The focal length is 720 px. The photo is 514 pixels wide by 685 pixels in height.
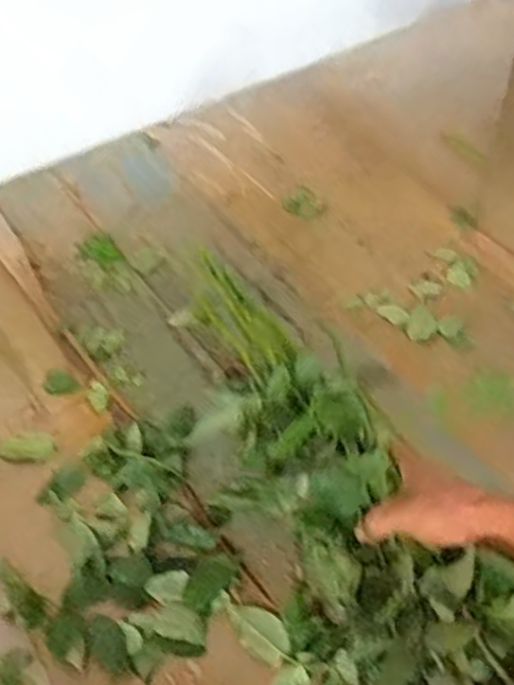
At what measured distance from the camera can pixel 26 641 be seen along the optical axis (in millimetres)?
616

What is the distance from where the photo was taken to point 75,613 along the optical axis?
2.065 feet

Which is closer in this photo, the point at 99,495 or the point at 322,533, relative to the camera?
the point at 322,533

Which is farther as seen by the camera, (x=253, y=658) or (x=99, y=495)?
(x=99, y=495)

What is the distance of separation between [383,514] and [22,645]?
1.114ft

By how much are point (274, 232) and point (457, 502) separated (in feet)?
1.753

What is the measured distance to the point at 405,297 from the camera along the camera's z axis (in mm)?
887

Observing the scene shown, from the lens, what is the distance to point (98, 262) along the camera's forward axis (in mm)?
952

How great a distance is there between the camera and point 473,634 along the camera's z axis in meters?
0.514

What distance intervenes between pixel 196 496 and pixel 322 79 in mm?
771

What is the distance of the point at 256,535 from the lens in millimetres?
685

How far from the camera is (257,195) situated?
1035 millimetres

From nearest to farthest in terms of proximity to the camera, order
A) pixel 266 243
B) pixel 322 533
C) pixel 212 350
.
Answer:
pixel 322 533, pixel 212 350, pixel 266 243

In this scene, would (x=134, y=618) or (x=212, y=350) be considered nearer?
(x=134, y=618)

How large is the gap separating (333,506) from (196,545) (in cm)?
16.3

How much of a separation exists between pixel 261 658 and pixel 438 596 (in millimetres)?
173

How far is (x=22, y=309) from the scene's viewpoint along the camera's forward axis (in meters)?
0.915

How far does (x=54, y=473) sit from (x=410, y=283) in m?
0.487

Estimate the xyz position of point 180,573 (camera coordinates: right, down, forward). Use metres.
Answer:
(-0.071, 0.214, 0.647)

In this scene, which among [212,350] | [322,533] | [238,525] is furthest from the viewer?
[212,350]

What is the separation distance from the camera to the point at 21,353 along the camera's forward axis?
34.19 inches

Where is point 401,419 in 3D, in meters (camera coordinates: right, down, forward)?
(0.156, 0.085, 0.775)

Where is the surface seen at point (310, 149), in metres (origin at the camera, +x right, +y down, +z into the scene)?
(0.080, -0.285, 1.133)
